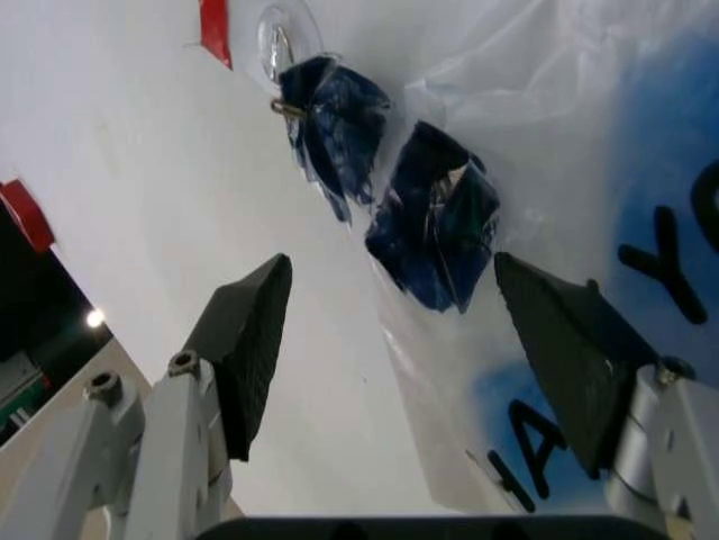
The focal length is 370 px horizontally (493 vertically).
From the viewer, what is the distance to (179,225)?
0.336 m

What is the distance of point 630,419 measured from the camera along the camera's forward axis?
7.8 cm

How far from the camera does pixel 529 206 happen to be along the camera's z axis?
0.123 metres

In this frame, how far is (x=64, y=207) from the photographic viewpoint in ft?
2.054

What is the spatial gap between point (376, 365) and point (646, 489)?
15.7cm

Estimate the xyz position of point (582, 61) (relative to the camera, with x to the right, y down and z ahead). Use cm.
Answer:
(6.2, -4.3, 9.9)

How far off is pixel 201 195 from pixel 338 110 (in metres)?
0.186

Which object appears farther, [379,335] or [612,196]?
[379,335]

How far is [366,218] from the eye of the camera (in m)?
0.179

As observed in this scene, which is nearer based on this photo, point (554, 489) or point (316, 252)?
point (554, 489)

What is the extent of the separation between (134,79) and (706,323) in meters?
0.344

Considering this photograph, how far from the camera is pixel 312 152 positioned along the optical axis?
142 mm

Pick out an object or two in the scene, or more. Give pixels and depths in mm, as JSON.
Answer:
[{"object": "hook", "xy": [275, 45], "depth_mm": 171}]

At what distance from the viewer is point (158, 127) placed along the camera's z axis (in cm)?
28.4

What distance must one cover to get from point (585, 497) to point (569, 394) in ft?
0.297

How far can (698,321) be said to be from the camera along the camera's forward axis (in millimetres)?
103

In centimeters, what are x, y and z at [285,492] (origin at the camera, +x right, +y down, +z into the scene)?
(-9.3, 22.0, 48.9)

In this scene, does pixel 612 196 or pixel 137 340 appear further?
pixel 137 340
